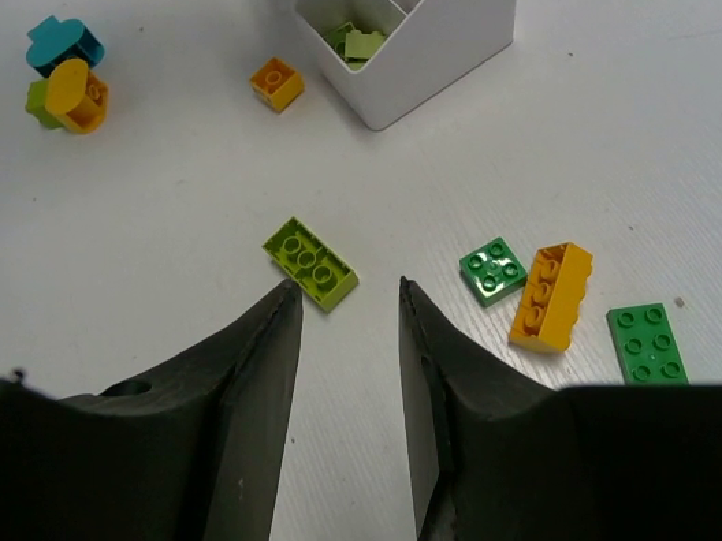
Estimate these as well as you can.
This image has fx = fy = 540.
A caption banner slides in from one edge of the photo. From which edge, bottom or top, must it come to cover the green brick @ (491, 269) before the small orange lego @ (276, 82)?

bottom

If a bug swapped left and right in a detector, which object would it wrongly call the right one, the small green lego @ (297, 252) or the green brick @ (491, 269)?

the small green lego

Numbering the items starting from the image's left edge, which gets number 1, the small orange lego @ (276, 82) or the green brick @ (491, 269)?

the small orange lego

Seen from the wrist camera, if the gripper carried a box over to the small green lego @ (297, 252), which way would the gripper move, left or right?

left

